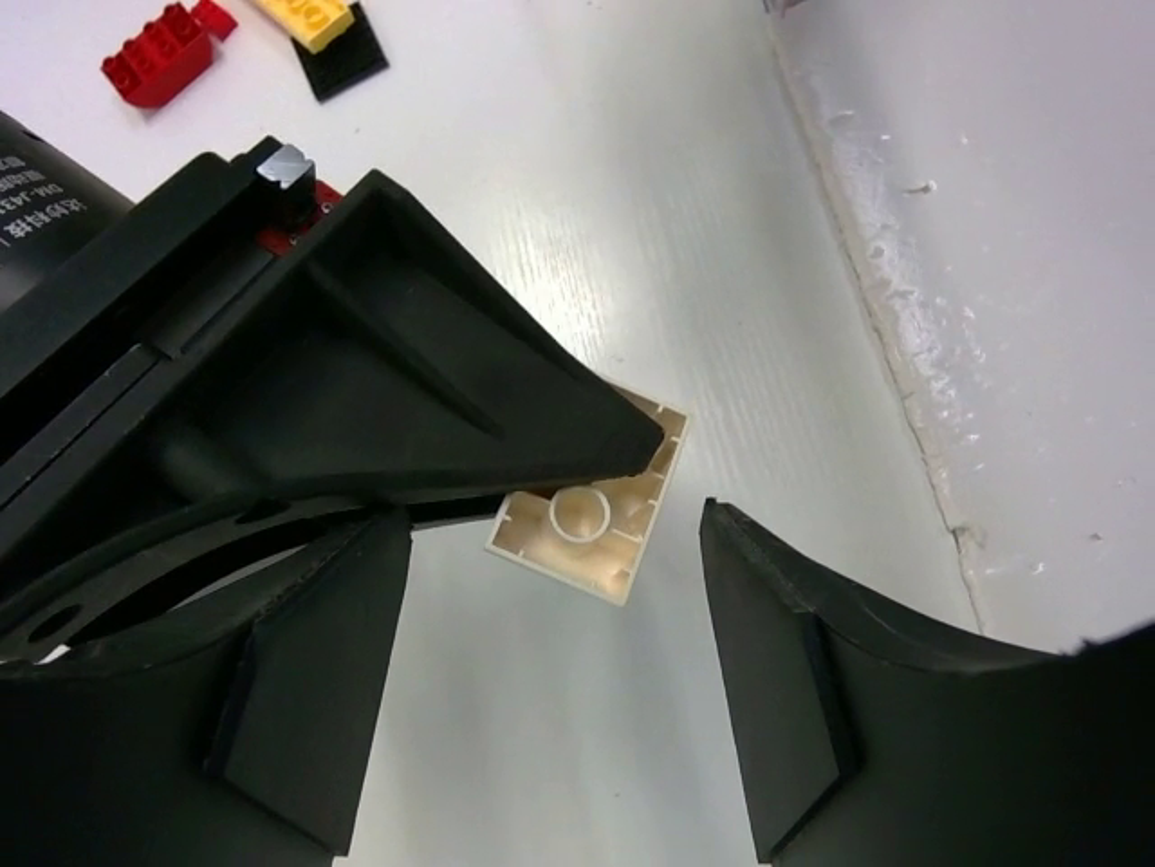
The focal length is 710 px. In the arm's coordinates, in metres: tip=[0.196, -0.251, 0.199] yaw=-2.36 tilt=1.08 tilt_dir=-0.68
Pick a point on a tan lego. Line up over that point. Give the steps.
Tan lego: at (582, 528)
Spot straight below the gripper: (552, 522)
Offset right in the picture: about 0.006 m
Offset up in the picture: about -0.001 m
Picture right, in the arm's axes = (cos(yaw), sin(yaw)) = (cos(-2.36), sin(-2.36)) = (-0.710, -0.704)
Picture up, in the arm's axes = (-sin(yaw), cos(yaw)) = (0.704, -0.710)
Move = offset right * picture right + offset up * picture up = 0.006 * (-0.710, -0.704) + (-0.001) * (0.704, -0.710) = (-0.005, -0.004) m
Goal = tip + move = (0.196, -0.251) + (-0.005, -0.004) = (0.191, -0.255) m
Length of the move = sqrt((-0.005)^2 + (-0.004)^2) = 0.006 m
Lined up before moving (within 0.02 m)? 0.006 < 0.02, so yes
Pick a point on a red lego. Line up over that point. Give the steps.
Red lego: at (165, 51)
Spot straight below the gripper: (552, 522)
Offset right in the picture: about -0.274 m
Offset up in the picture: about 0.292 m
Picture right, in the arm's axes = (cos(yaw), sin(yaw)) = (cos(-2.36), sin(-2.36)) = (-0.710, -0.704)
Picture up, in the arm's axes = (-sin(yaw), cos(yaw)) = (0.704, -0.710)
Move = offset right * picture right + offset up * picture up = -0.274 * (-0.710, -0.704) + 0.292 * (0.704, -0.710) = (0.400, -0.014) m
Goal = tip + move = (0.196, -0.251) + (0.400, -0.014) = (0.596, -0.265) m
Length of the move = sqrt(0.400^2 + (-0.014)^2) = 0.400 m
Lined up before moving (within 0.02 m)? 0.400 >= 0.02, so no
